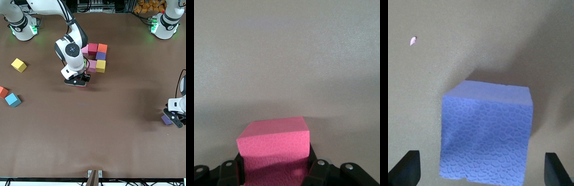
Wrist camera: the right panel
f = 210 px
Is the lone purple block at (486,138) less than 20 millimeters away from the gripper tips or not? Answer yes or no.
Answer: no
